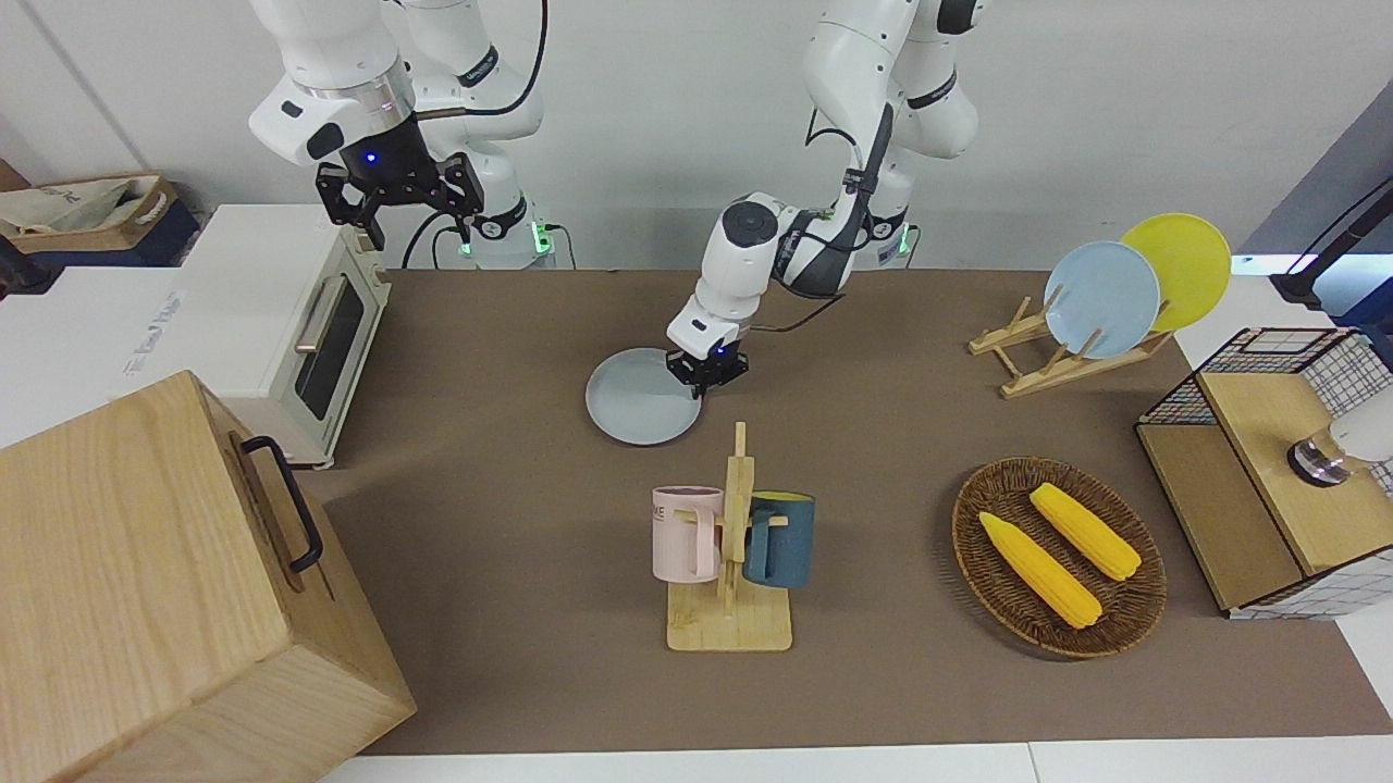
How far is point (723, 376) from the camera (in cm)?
103.7
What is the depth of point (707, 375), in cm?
102.6
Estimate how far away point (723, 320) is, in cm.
88.2
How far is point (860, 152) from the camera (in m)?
0.834
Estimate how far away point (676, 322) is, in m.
0.892
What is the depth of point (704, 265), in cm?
84.5
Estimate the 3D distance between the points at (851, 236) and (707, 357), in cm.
25.7
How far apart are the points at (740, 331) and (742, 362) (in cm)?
11.7
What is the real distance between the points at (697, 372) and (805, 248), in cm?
25.9
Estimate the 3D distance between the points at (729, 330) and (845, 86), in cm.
33.0
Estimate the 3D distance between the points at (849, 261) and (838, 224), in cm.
5.0
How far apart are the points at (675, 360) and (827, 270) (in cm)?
27.2
